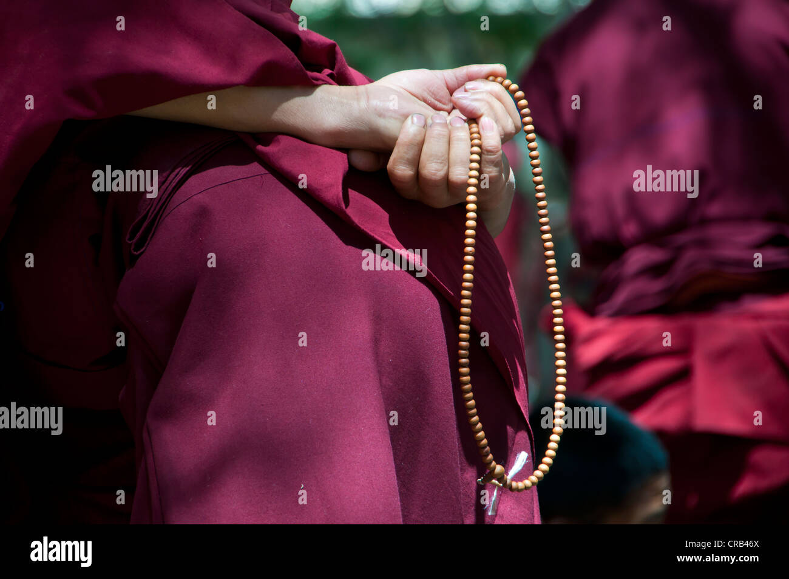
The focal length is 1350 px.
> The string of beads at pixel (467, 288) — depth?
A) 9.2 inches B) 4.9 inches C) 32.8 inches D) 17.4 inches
C
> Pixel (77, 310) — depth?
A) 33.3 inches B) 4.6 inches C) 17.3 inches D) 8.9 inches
A
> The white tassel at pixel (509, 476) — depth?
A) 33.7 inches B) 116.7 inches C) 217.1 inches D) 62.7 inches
A
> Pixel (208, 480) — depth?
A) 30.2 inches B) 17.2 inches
A
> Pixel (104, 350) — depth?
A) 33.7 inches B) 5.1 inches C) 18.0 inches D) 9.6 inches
A
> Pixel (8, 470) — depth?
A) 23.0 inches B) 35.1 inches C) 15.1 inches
B
